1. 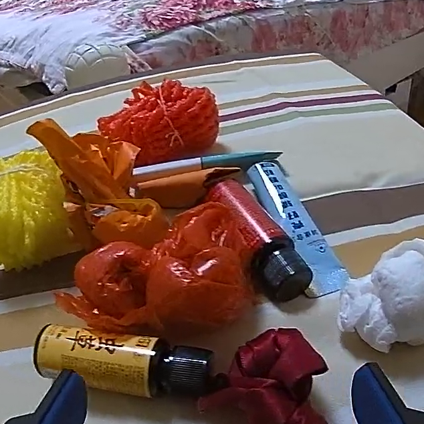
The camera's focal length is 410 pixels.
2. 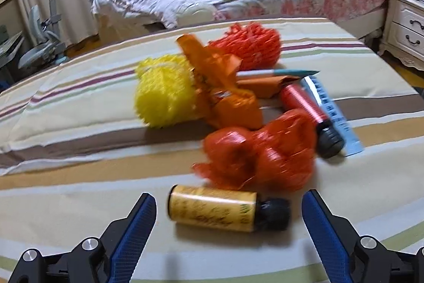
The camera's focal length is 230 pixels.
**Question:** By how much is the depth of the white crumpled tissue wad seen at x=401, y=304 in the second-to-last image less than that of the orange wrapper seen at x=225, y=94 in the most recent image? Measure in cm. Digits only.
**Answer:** 2.8

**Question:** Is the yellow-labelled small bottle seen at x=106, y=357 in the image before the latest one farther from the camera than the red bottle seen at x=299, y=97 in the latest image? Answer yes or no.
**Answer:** no

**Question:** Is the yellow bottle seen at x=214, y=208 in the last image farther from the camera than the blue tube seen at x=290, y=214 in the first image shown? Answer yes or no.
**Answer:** no

